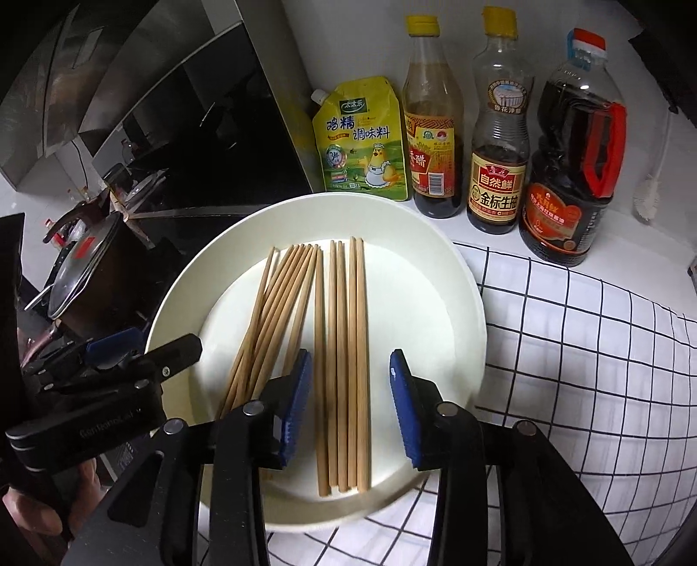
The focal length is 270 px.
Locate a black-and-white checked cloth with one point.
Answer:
(588, 370)

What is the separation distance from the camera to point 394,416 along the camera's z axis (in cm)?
18.1

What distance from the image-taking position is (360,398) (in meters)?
0.19

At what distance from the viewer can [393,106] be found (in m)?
0.26

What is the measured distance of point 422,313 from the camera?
0.22 m

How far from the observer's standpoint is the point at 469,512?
40 mm

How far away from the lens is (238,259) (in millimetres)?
287

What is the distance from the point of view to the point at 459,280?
0.18 metres

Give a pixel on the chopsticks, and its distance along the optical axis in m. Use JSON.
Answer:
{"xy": [344, 348], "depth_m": 0.218}

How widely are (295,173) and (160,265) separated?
0.802 ft

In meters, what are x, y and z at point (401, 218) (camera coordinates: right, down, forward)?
(0.045, -0.068, 0.223)

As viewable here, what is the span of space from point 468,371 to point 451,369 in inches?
1.54

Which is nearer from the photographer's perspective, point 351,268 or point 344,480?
point 344,480

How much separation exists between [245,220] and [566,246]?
346 mm

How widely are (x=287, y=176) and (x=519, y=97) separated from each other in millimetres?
302

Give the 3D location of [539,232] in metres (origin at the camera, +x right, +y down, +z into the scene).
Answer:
(0.203, -0.069, 0.229)

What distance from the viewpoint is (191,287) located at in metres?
0.25

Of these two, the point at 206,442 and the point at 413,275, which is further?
the point at 413,275
